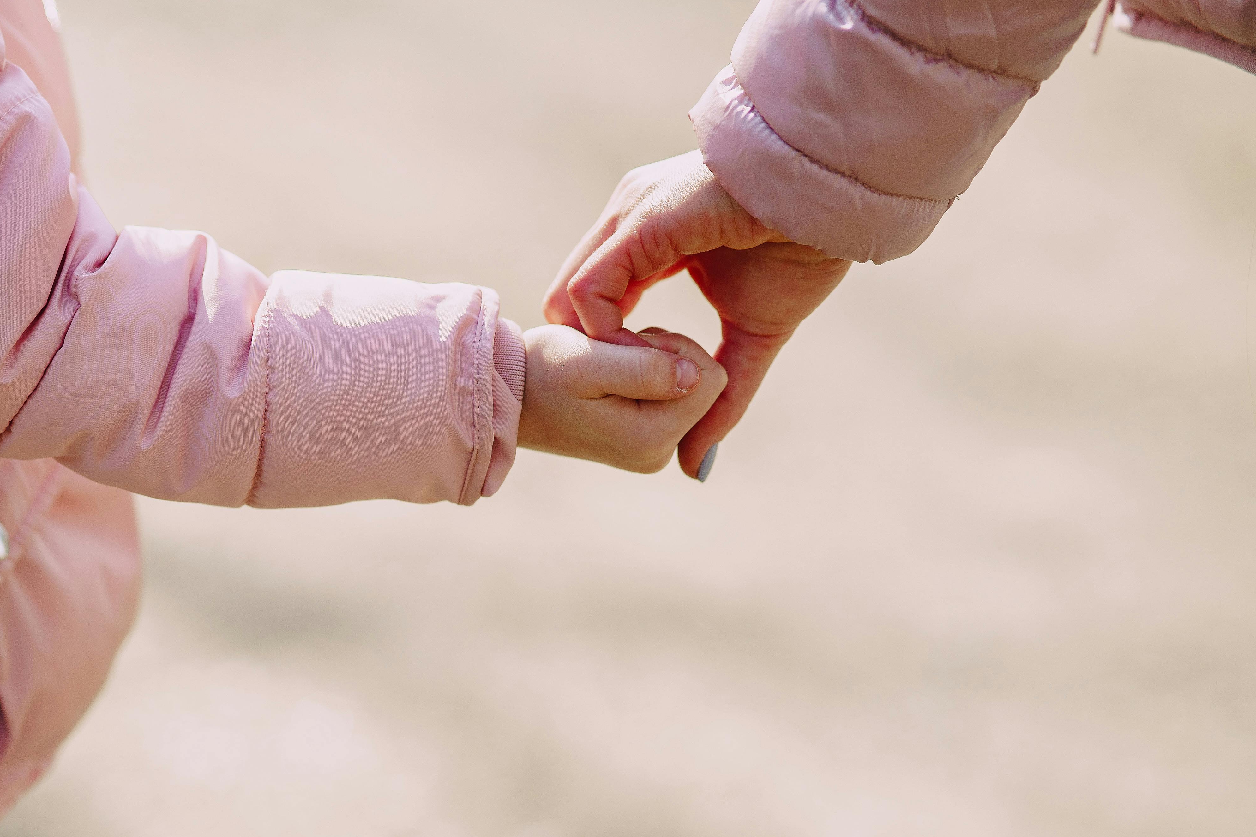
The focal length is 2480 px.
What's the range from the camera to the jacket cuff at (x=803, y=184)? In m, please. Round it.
approximately 0.99 metres

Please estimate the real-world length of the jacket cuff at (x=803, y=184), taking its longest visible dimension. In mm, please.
approximately 105 millimetres

